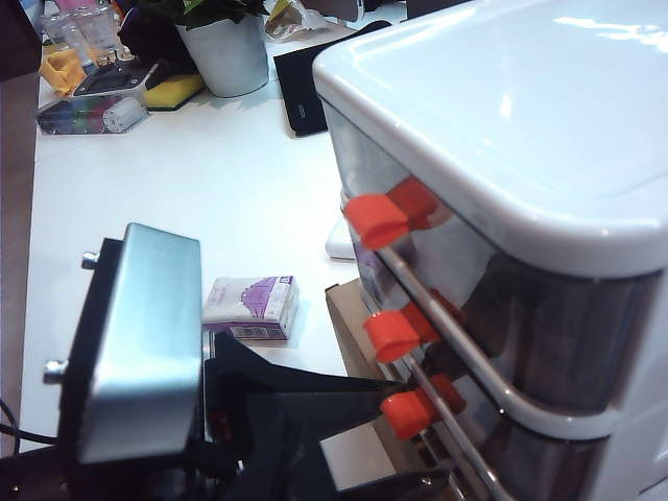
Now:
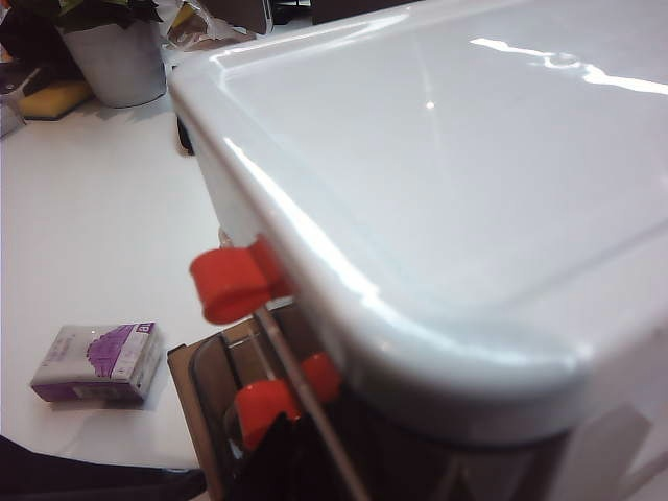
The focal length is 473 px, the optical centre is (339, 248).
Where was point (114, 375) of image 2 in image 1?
[266, 316]
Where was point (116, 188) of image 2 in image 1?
[237, 167]
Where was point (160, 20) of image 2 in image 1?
[267, 13]
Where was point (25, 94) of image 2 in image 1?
[147, 88]
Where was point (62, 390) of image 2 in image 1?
[221, 330]
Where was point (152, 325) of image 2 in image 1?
[291, 277]
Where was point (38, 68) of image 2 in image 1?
[156, 64]
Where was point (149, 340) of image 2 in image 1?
[291, 290]
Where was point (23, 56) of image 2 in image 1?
[142, 54]
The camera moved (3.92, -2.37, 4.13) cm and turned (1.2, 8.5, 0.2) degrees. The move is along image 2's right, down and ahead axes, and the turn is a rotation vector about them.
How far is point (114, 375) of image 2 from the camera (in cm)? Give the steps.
Same point in image 1: (266, 316)
Lens distortion: small
Without the rotation = (266, 316) rotated by (-1.2, -8.5, -0.2) degrees = (192, 329)
Shift in x = 192 - 114 = 78 px
Pixels from centre = 192 - 339 = -147 px
Depth = (focal length * move right - pixels from centre * move ahead) / shift = (473 * 3.92 - (-147) * 4.13) / 78 = (1854.16 - (-607.11)) / 78 = 2461.27 / 78 = 31.6 cm
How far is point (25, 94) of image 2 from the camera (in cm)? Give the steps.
Same point in image 1: (147, 88)
Lens distortion: small
Without the rotation = (147, 88) rotated by (-1.2, -8.5, -0.2) degrees = (61, 88)
Shift in x = 61 - 25 = 36 px
Pixels from centre = 61 - 339 = -278 px
Depth = (focal length * move right - pixels from centre * move ahead) / shift = (473 * 3.92 - (-278) * 4.13) / 36 = (1854.16 - (-1148.14)) / 36 = 3002.3 / 36 = 83.4 cm
